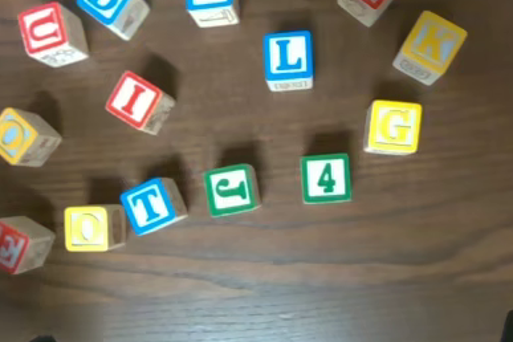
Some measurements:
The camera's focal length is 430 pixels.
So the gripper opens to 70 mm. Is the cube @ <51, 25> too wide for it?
no
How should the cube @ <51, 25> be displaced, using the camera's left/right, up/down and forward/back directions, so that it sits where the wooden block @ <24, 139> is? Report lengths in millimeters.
left: 20, down: 76, forward: 4
